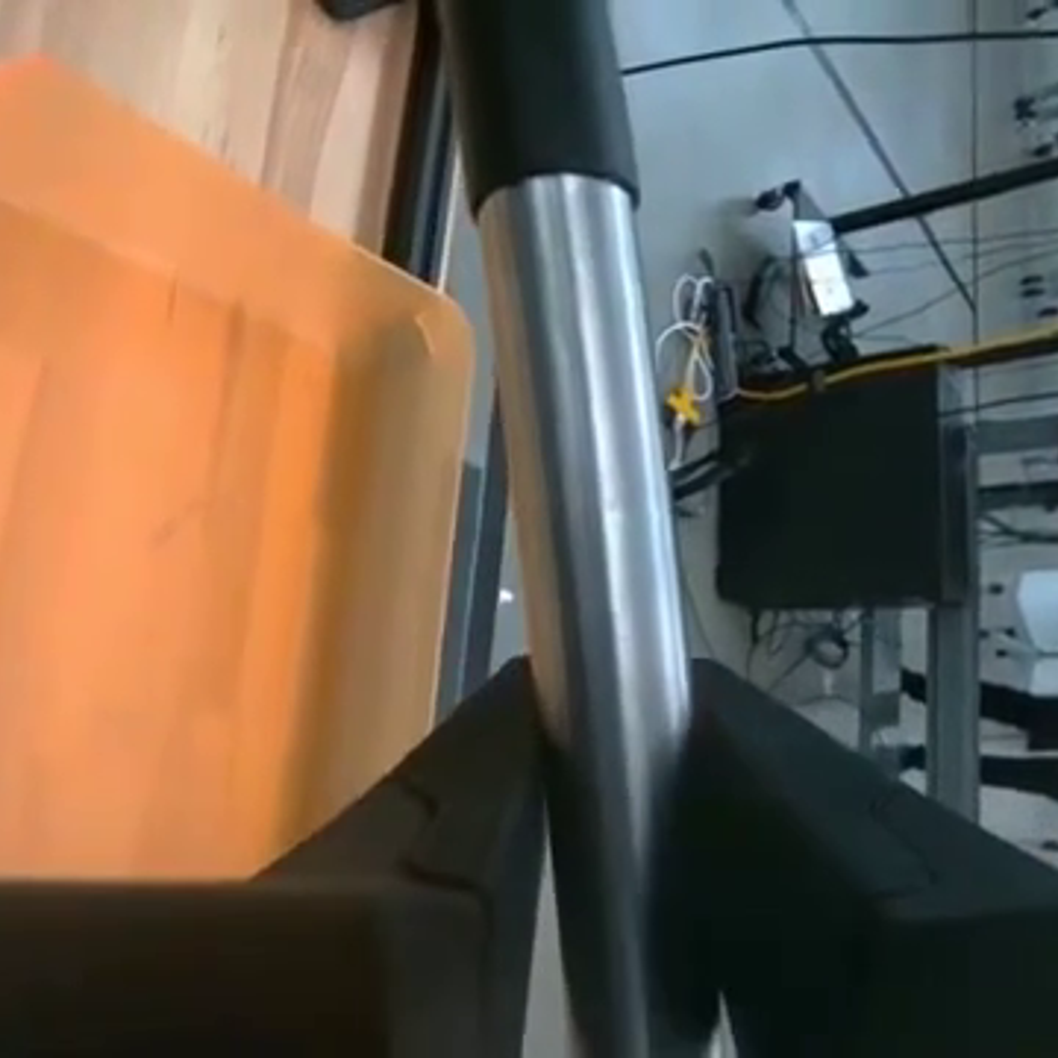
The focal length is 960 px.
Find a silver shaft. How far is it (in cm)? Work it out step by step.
Location: (601, 601)
Endpoints: (528, 623), (680, 606)
Size in the image = √((680 − 528)² + (623 − 606)²) = 153 px
Real size ≈ 1.3 cm
Distance = focal length × real size ÷ size in the image = 960 × 1.3 ÷ 153 = 8.2 cm
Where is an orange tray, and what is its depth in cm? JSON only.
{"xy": [107, 686], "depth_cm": 31.7}
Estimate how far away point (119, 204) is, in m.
0.30
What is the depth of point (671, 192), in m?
2.46
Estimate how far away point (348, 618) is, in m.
0.38
